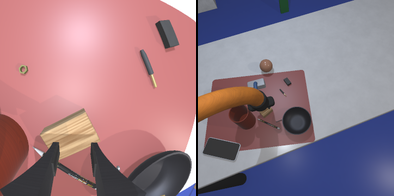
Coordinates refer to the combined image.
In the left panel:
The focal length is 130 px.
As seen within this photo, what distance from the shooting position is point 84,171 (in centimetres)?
15.9

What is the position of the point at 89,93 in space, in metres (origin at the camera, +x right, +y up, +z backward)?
(-0.010, 0.005, -0.149)

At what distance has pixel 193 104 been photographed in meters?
0.184

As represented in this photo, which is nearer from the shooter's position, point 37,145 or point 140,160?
point 37,145

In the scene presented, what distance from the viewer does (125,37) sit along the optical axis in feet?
0.494

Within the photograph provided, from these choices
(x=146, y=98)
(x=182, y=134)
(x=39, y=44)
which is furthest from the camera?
(x=182, y=134)

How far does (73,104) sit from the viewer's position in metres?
0.147

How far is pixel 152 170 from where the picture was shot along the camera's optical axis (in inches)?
6.91

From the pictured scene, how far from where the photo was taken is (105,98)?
0.153 m

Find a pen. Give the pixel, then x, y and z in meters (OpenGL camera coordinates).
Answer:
[70, 172], at (-0.033, -0.097, -0.148)

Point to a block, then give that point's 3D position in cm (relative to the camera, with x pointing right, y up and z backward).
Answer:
(71, 134), at (-2.6, -3.6, -12.5)

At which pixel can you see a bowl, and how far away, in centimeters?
[163, 174], 18.2 centimeters

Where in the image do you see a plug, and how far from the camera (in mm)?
[148,66], 153 mm

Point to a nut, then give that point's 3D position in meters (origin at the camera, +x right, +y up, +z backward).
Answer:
(20, 69), at (-0.088, 0.034, -0.129)

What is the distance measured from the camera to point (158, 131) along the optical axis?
0.567 ft

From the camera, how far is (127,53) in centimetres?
15.3

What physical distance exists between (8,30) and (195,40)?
294 mm

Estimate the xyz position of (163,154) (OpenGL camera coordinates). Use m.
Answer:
(0.085, -0.069, -0.141)

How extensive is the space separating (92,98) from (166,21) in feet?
0.496

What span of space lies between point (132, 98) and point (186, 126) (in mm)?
119

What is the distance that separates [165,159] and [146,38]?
0.597 ft

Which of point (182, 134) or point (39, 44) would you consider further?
point (182, 134)
